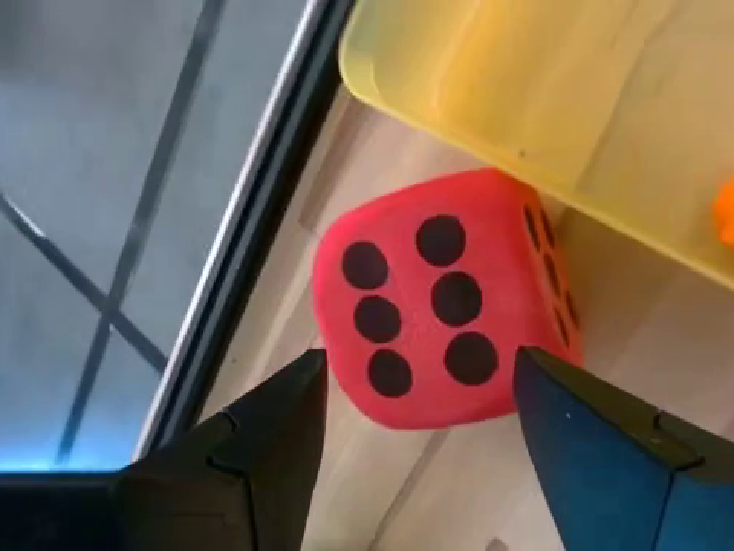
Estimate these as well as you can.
Find the depth of the spot at (152, 86).
Options: 10 feet | 5 feet
5 feet
Would you say the red dice at (439, 299) is behind the spot at (57, 135), depth-wise, from the camera's view?
Options: Yes | No
No
what is distance of the spot at (152, 309) to the camera
Options: 2 feet | 4 feet | 6 feet
6 feet
Tell me the distance from the camera to the spot at (158, 271). Roughly is fine.
6 feet.
What's the z-distance of the spot at (222, 175) from the camera?
Options: 2 feet | 10 feet | 5 feet | 22 feet
5 feet
Which of the spot at (450, 485) or the yellow bin at (620, 106) is the shorter distance from the camera?
Options: the spot at (450, 485) | the yellow bin at (620, 106)
the yellow bin at (620, 106)
In three-dimensional space, how far apart are the red dice at (439, 299) and the spot at (57, 135)?
Options: 14 feet | 7 feet
7 feet
